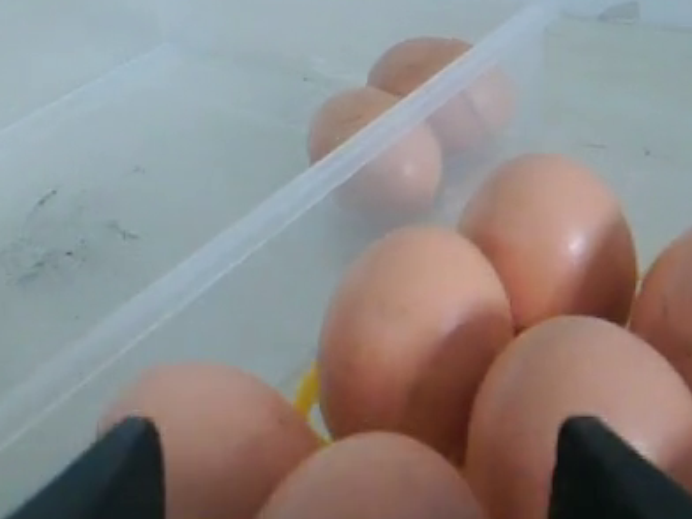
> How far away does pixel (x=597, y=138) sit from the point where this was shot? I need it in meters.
0.341 m
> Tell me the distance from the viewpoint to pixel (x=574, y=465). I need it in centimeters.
10.7 cm
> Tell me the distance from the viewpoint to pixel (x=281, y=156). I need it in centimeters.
36.4 cm
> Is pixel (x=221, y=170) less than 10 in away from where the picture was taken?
No
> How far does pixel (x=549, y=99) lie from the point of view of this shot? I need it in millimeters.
372 mm
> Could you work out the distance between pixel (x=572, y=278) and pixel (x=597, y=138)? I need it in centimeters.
16.3 cm
